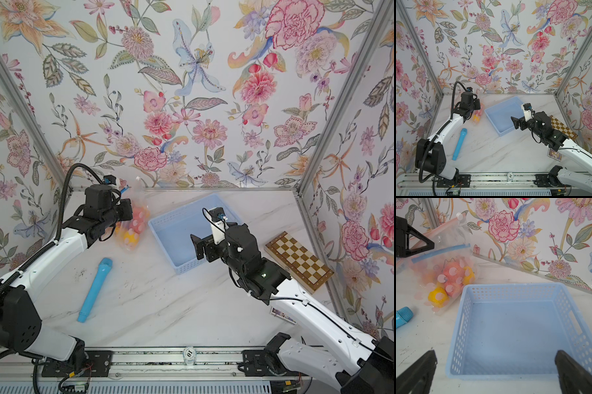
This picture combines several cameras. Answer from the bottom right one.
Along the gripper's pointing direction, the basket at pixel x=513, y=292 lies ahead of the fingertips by 0.325 meters.
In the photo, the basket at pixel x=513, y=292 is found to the right of the gripper.
